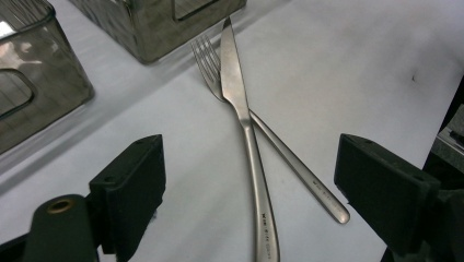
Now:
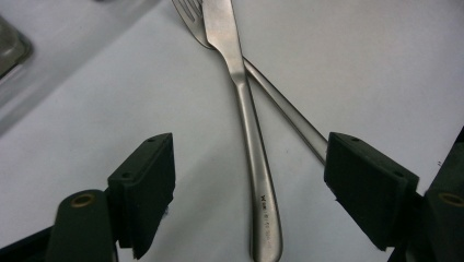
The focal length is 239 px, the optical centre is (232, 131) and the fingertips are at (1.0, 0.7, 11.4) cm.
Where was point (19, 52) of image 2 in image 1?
[85, 96]
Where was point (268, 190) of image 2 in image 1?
[268, 209]
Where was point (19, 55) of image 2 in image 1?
[84, 97]
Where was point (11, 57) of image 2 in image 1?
[80, 98]
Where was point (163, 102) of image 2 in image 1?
[186, 138]
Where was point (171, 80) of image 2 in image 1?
[194, 122]
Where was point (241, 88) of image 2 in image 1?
[247, 130]
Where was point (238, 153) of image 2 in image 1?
[244, 180]
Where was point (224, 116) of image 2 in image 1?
[234, 151]
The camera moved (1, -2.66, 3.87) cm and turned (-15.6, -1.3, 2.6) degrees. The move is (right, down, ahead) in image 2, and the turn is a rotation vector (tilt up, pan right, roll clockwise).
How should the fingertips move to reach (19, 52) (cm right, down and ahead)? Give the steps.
Match in image 1: (85, 96)
Lens distortion: small
Without the rotation = (85, 96) rotated by (15.6, 1.3, -2.6) degrees = (78, 33)
Shift in x = 78 - 19 = 59 px
Pixels from centre = 78 - 232 = -154 px
Depth = (focal length * move right - pixels from centre * move ahead) / shift = (239 * 1 - (-154) * 3.87) / 59 = (239 - (-595.98)) / 59 = 834.98 / 59 = 14.2 cm
Right of the camera = (x - centre x) * depth / focal length = (19 - 232) * 14.2 / 239 = -12.7 cm
Down from the camera = (y - centre y) * depth / focal length = (52 - 131) * 14.2 / 239 = -4.7 cm
Offset = (right, down, depth) - fingertips = (-12.7, -4.7, 14.2) - (1.0, 0.7, 11.4) = (-13.7, -5.4, 2.8) cm
Is that point where the fingertips would close? no
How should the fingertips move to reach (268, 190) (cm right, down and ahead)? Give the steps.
Match in image 1: (268, 209)
Lens distortion: small
Without the rotation = (268, 209) rotated by (15.6, 1.3, -2.6) degrees = (274, 140)
Shift in y = 140 - 190 = -50 px
Pixels from centre = 140 - 131 = 9 px
Depth = (focal length * move down - pixels from centre * move ahead) / shift = (239 * (-2.66) - 9 * 3.87) / (-50) = (-635.74 - 34.83) / (-50) = -670.57 / (-50) = 13.4 cm
Right of the camera = (x - centre x) * depth / focal length = (268 - 232) * 13.4 / 239 = 2.0 cm
Down from the camera = (y - centre y) * depth / focal length = (190 - 131) * 13.4 / 239 = 3.3 cm
Offset = (right, down, depth) - fingertips = (2.0, 3.3, 13.4) - (1.0, 0.7, 11.4) = (1.0, 2.6, 2.0) cm
Is that point where the fingertips would close? no
